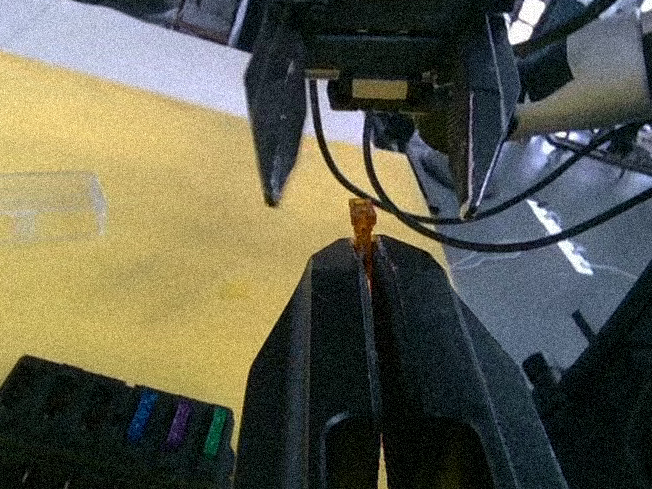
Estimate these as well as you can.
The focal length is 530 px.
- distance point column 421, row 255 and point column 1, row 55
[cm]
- 54.4 centimeters
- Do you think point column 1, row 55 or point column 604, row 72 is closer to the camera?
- point column 604, row 72
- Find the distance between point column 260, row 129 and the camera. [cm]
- 14.0 centimeters
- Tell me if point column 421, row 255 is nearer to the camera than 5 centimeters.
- no
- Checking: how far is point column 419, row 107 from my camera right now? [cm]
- 18.2 centimeters
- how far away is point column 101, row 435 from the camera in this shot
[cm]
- 20.5 centimeters
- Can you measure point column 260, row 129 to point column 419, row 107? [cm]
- 6.8 centimeters
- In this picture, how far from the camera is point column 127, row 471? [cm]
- 20.0 centimeters
